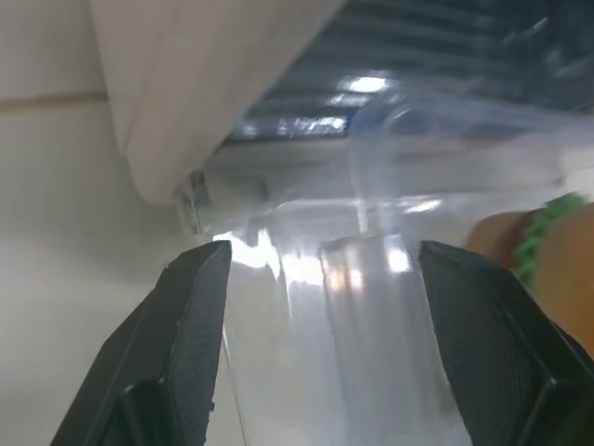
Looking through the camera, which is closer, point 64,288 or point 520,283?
point 520,283

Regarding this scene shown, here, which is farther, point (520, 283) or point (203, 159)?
point (203, 159)

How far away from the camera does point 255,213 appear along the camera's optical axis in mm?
161

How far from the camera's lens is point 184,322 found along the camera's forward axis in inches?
2.67

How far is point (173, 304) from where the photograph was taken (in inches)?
2.77

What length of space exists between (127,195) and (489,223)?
0.15 meters

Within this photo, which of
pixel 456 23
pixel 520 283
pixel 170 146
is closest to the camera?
pixel 520 283

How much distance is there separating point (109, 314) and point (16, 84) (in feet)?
0.28

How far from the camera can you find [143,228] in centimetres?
14.3

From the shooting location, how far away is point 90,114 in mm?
144

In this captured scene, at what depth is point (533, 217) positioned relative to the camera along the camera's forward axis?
16.8cm

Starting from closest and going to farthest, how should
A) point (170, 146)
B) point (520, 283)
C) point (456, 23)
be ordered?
point (520, 283) < point (170, 146) < point (456, 23)

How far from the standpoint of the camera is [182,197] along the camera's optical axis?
14.9 cm

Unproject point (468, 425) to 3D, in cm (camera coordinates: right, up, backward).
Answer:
(3.2, -3.8, -7.6)

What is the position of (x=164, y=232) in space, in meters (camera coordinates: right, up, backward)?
(-0.047, -0.003, -0.145)

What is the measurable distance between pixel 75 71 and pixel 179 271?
0.11 meters

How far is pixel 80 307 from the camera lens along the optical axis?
0.439ft

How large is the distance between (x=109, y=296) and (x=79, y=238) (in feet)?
0.07

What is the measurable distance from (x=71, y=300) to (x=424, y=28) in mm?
181

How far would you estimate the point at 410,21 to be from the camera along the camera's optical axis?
0.18 m

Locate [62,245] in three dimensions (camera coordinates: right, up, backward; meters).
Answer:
(-0.077, -0.008, -0.135)

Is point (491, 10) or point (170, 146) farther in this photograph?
point (491, 10)
